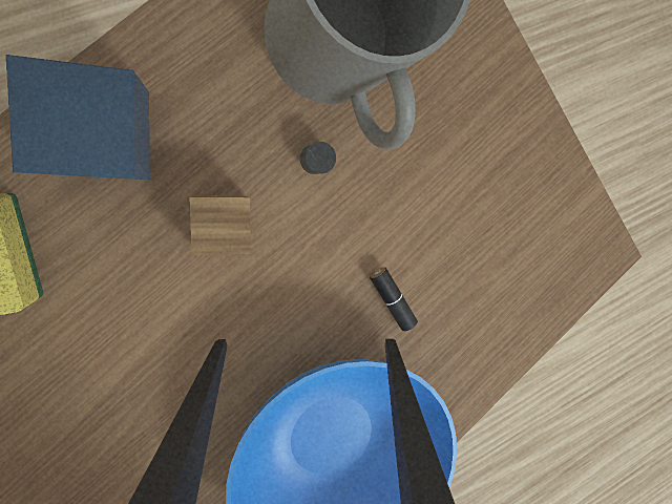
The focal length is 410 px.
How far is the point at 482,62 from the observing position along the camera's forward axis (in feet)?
0.999

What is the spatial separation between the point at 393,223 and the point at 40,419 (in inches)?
10.41

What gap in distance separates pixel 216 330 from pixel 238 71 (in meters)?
0.169

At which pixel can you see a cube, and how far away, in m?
[219,225], 0.239 m

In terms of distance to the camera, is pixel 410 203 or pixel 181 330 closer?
pixel 181 330

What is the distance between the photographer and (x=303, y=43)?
20.0 centimetres

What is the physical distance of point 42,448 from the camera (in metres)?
0.263

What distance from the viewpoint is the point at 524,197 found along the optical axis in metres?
0.334

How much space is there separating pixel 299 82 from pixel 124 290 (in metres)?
0.169

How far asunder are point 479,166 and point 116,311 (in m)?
0.275

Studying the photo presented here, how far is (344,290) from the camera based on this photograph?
0.995 ft

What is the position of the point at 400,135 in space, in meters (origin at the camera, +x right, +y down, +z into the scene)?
(0.034, -0.061, 0.217)

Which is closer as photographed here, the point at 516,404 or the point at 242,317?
the point at 242,317

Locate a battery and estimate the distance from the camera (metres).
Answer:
(393, 298), 0.300 metres

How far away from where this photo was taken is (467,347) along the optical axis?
0.342m

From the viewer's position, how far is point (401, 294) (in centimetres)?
30.5

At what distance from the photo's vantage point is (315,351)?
305 millimetres

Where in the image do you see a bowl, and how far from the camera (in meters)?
(332, 439), 0.316 meters

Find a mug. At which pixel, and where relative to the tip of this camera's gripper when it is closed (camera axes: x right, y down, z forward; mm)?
(351, 67), offset (18, -118, 52)

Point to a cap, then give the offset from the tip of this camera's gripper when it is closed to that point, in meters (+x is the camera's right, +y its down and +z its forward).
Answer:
[318, 158], offset (-0.001, -0.091, 0.119)

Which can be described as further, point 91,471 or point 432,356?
point 432,356

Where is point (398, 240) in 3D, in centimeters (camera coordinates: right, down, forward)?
(4.7, -0.8, 30.9)
